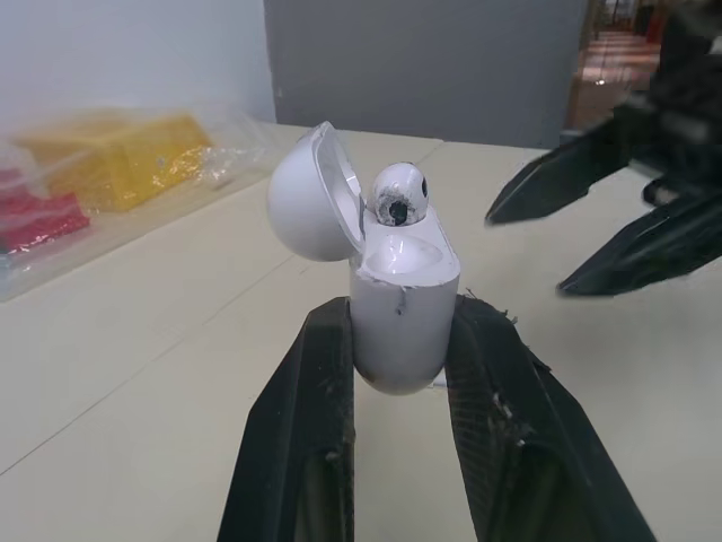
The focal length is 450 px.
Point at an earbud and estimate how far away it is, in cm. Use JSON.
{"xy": [399, 194], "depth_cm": 8.0}
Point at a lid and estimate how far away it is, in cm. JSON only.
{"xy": [314, 191], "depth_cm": 7.5}
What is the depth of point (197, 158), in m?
0.503
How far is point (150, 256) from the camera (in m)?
0.385
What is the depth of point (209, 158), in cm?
50.7
